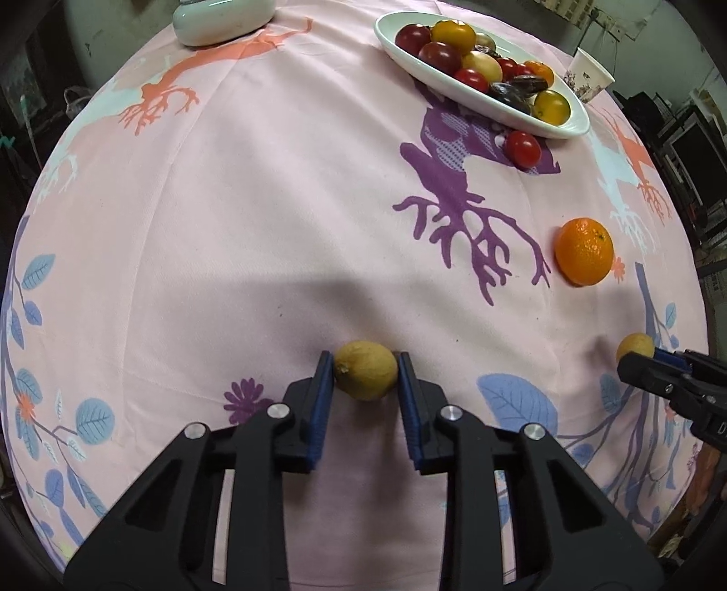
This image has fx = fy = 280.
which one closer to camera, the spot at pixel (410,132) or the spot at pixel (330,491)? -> the spot at pixel (330,491)
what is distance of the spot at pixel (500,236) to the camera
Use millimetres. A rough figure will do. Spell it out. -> one hundred fifty-eight millimetres
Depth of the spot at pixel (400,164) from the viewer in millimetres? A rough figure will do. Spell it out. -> one hundred sixty-three millimetres
